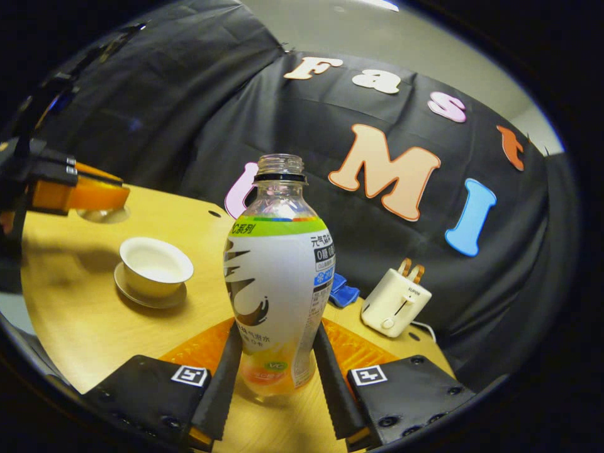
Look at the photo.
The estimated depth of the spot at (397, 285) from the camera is 40.3 centimetres.
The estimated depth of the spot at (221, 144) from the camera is 81.0 centimetres.
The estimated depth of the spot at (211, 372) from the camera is 6.0 centimetres.
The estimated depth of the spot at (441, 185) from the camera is 53.9 centimetres.
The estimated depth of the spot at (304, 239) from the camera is 8.5 centimetres.
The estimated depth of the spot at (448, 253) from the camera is 53.0 centimetres.
